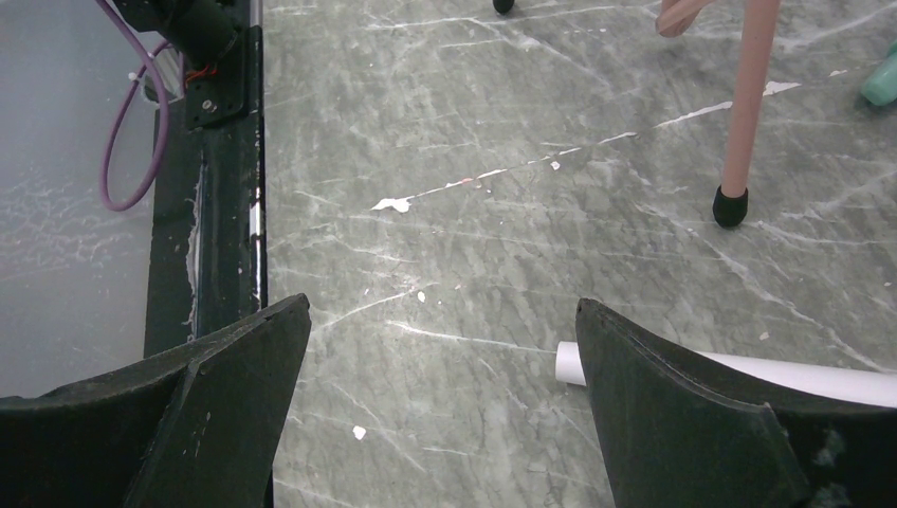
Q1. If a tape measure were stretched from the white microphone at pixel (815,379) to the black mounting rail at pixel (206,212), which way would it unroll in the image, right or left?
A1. left

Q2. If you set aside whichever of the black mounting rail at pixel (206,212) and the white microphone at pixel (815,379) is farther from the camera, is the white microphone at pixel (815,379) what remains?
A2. yes

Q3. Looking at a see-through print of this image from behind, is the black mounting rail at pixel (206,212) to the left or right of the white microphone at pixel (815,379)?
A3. right

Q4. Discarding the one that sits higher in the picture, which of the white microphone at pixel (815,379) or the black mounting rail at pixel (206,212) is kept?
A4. the white microphone

